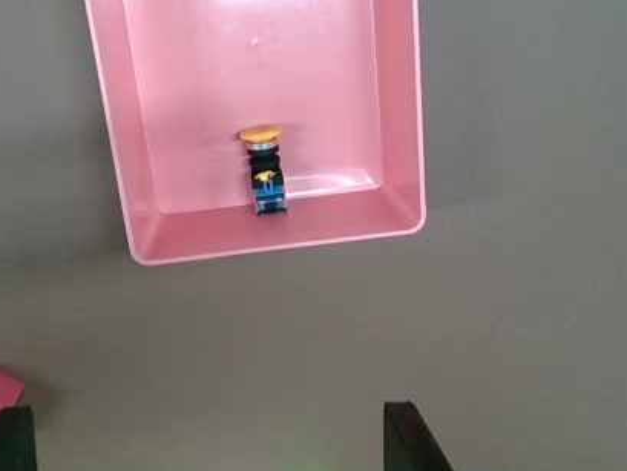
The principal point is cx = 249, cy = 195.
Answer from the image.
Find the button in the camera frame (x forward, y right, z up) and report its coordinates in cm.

(53.1, 1.5, 2.2)

